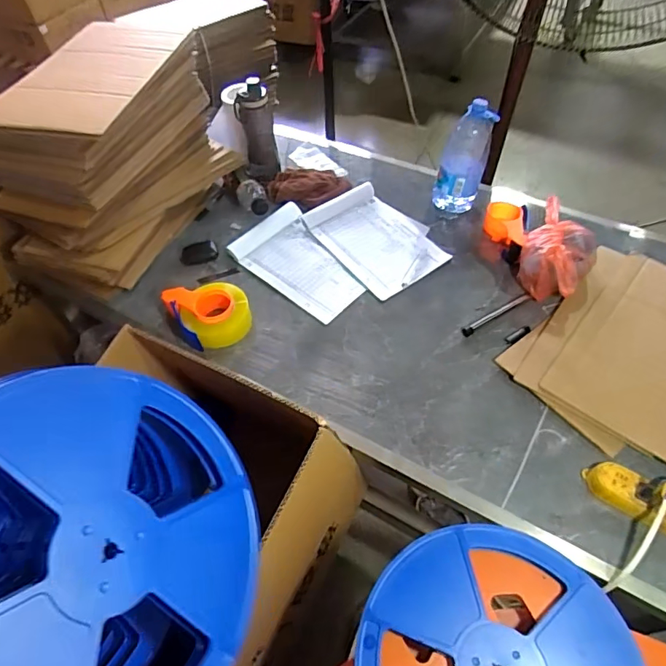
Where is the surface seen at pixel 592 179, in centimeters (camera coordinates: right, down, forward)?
(97.9, -58.0, 184.5)

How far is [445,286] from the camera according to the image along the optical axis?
1.042 meters

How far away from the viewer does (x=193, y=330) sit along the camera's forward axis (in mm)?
941

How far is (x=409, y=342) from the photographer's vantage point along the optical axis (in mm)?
965

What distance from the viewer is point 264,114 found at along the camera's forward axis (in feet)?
3.766

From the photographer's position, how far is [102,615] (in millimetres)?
394

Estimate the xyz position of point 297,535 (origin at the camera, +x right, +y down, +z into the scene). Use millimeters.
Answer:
(-60, 346, 835)

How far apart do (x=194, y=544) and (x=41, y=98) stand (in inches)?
35.16

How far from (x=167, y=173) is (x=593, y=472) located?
1.041 meters

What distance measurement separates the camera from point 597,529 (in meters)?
0.738

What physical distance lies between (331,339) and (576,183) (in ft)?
4.661

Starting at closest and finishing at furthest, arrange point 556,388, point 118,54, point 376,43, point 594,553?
point 594,553 → point 556,388 → point 118,54 → point 376,43

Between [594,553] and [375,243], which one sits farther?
[375,243]

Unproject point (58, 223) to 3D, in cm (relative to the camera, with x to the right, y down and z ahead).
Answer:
(-53.8, -21.5, 95.7)

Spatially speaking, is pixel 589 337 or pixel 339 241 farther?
pixel 339 241

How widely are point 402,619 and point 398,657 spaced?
0.040m

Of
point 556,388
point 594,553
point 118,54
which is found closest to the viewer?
point 594,553

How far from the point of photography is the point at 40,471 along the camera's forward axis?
0.401 meters

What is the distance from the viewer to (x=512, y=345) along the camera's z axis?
3.088ft

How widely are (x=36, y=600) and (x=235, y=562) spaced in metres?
0.187

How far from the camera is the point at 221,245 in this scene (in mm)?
1156

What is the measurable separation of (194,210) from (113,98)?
0.331 m
